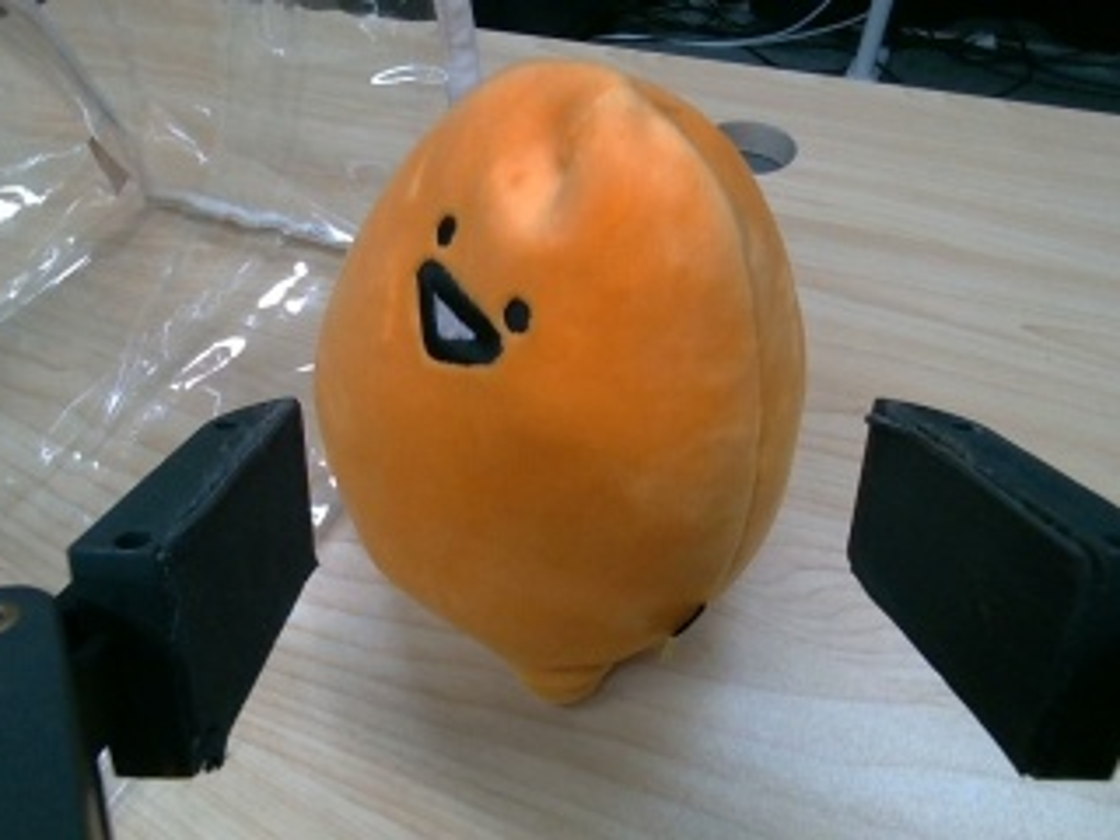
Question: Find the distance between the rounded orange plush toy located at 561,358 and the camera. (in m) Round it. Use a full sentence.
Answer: The rounded orange plush toy located at 561,358 has a depth from the camera of 0.13 m.

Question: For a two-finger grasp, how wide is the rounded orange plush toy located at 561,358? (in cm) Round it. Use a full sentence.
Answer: A grasp on the rounded orange plush toy located at 561,358 requires a jaw opening of about 11 cm.

